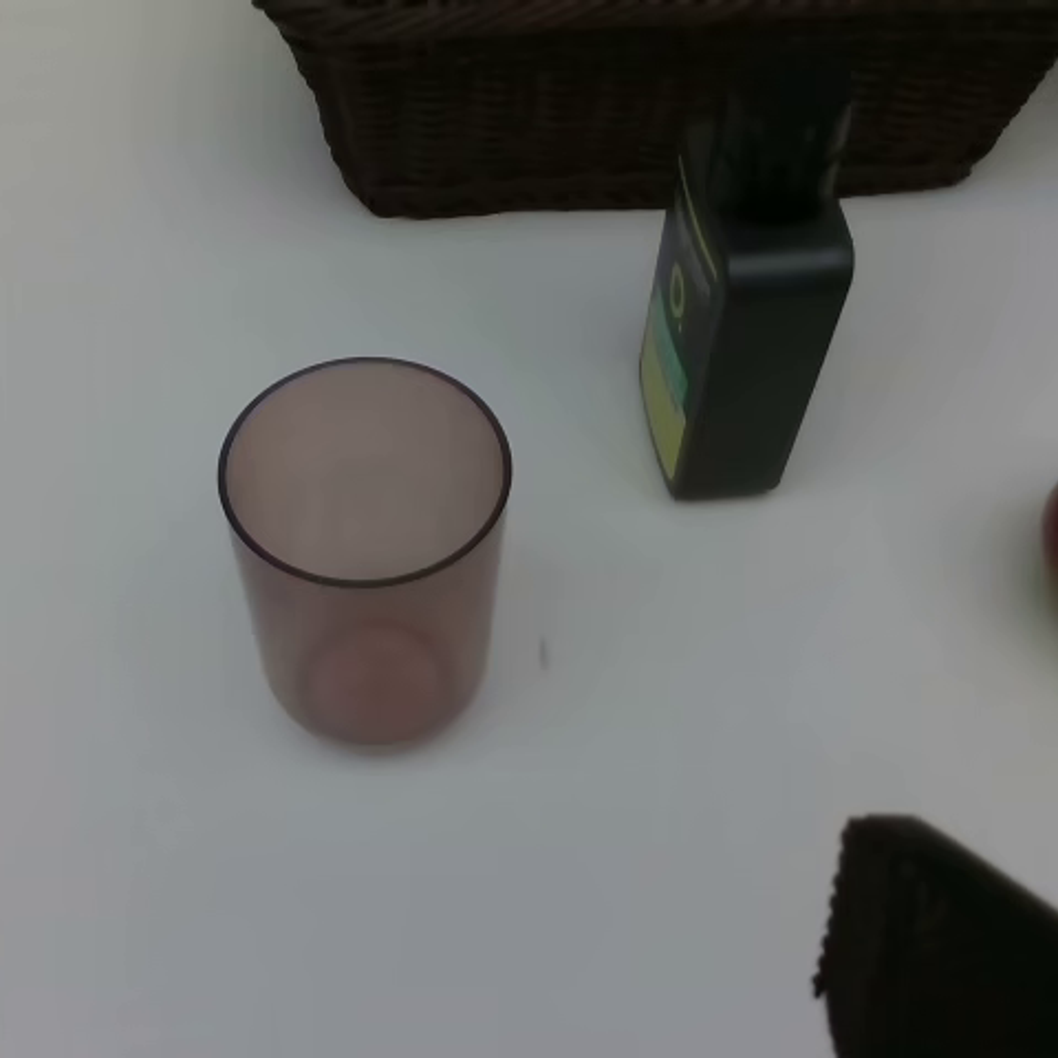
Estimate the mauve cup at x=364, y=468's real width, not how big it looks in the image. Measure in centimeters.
6.5 centimeters
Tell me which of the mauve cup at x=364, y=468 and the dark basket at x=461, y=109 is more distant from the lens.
The dark basket, I'd say.
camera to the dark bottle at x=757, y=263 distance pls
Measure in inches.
Maybe 14.1 inches.
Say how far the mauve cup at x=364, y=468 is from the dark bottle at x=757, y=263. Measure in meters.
I'd say 0.118 meters.
